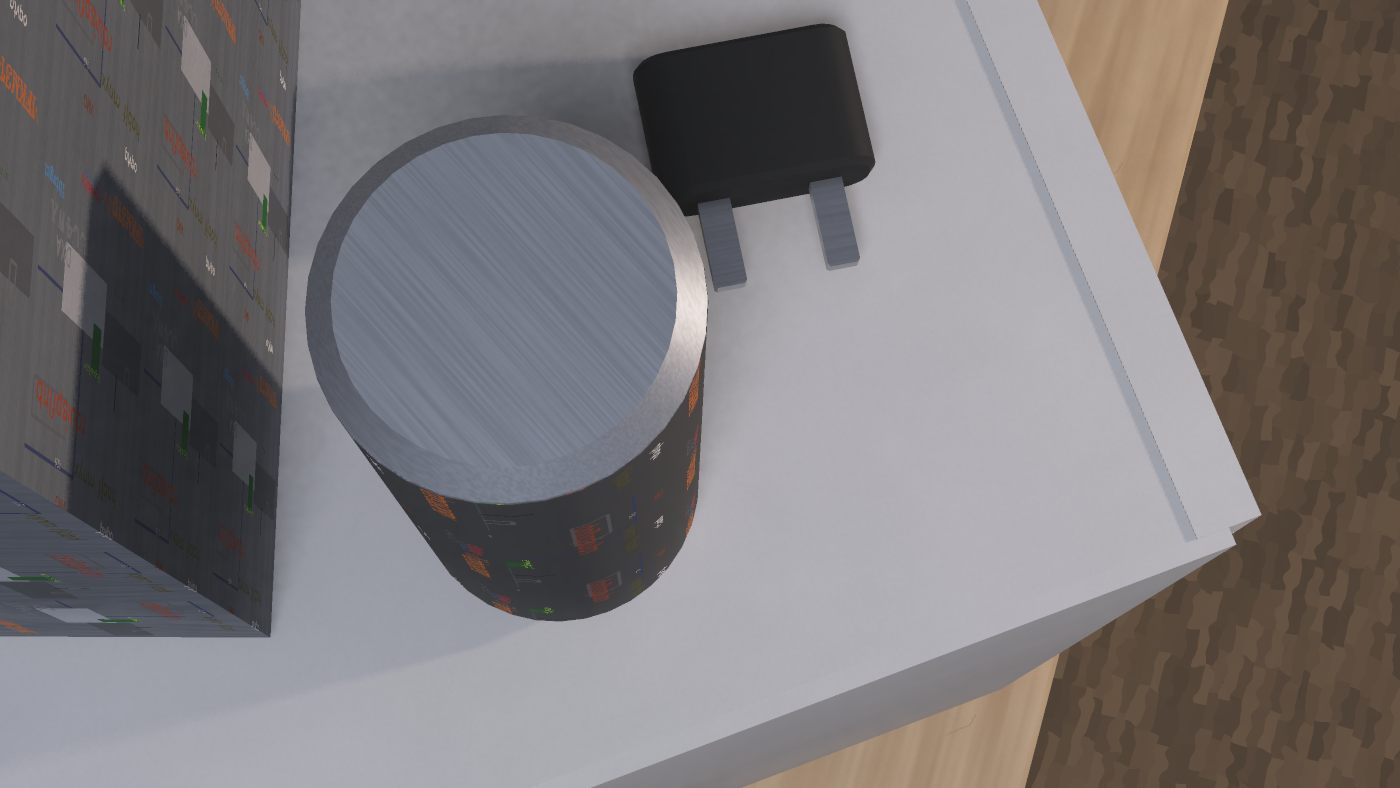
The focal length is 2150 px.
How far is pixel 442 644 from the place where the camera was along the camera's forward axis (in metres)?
0.403

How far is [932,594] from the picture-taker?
0.406 m

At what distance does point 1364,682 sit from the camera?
1560 mm

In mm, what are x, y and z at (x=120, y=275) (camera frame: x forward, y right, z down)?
(293, -79, -16)

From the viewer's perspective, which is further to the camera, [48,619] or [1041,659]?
[1041,659]

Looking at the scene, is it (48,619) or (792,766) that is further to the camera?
(792,766)

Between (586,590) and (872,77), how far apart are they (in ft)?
0.418

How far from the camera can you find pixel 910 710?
0.598m

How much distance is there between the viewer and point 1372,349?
5.303 ft

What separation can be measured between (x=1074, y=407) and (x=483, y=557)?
0.451 feet

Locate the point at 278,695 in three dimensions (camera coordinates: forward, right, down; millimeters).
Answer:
(400, -78, 56)

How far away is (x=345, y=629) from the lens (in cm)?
40.3

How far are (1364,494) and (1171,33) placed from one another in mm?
917

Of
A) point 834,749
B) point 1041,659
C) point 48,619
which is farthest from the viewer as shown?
point 834,749

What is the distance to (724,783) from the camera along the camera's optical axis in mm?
611

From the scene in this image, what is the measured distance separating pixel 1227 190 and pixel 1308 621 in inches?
13.09

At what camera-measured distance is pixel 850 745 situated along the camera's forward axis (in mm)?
692

